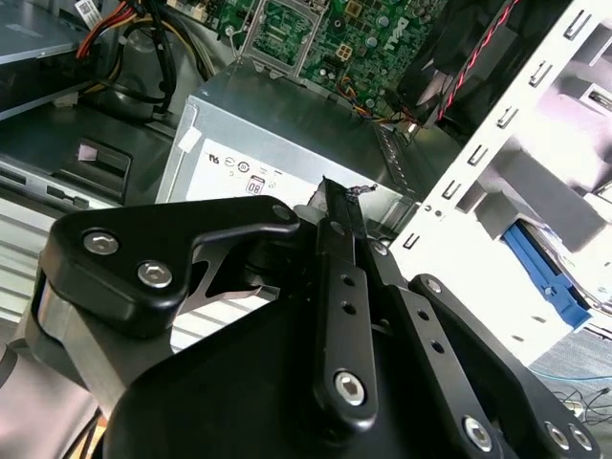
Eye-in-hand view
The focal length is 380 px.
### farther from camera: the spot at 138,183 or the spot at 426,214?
the spot at 138,183

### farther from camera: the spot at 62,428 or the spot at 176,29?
the spot at 62,428

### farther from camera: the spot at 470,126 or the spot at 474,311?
the spot at 474,311

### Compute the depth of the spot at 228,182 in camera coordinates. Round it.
~22 cm

